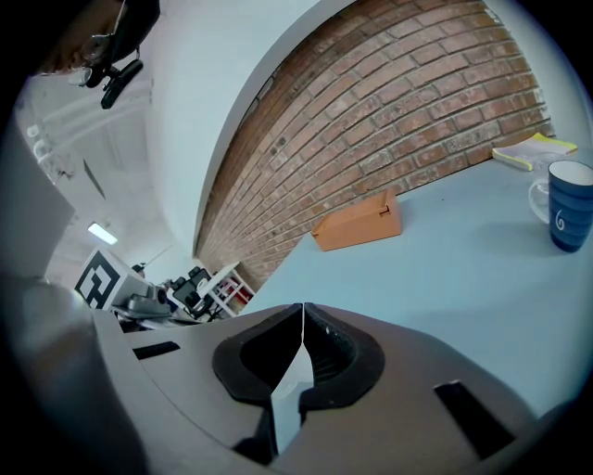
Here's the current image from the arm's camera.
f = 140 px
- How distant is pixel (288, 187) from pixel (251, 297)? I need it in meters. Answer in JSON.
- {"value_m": 2.188}
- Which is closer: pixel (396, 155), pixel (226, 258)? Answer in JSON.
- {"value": "pixel (396, 155)"}
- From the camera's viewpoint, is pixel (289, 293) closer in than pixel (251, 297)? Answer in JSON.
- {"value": true}
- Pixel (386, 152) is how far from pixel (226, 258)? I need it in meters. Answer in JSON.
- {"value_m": 2.099}
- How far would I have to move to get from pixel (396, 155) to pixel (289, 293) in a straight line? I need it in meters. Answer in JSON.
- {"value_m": 0.549}
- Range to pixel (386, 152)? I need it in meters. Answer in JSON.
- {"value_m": 0.384}
